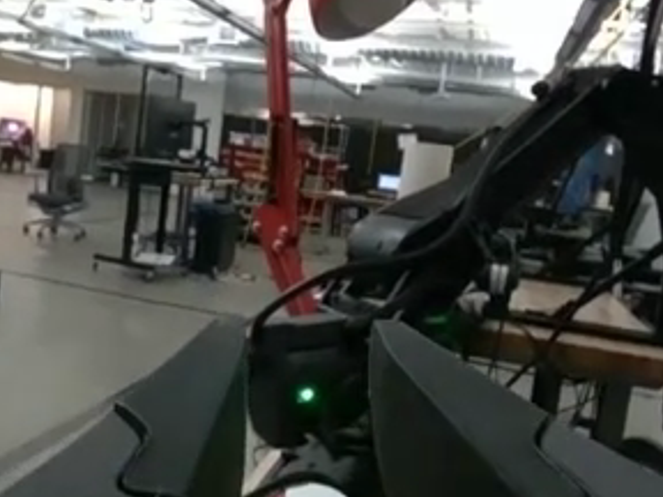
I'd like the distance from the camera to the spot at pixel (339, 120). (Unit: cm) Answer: approximately 557.1 centimeters
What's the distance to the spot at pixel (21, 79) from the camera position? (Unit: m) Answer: approximately 5.346 meters
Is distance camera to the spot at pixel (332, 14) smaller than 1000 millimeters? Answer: yes
